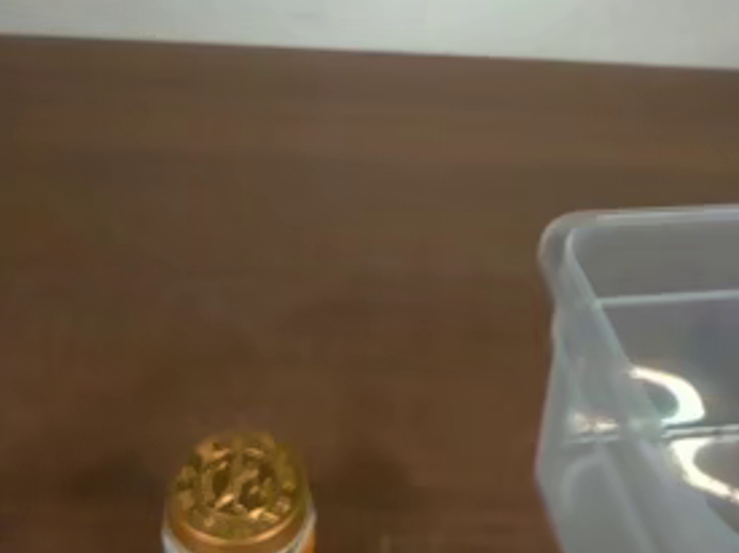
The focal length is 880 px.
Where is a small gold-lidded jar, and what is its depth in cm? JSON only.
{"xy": [237, 516], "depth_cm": 23.9}
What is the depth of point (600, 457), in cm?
22.5
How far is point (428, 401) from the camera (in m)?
0.348
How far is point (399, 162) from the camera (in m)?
0.509
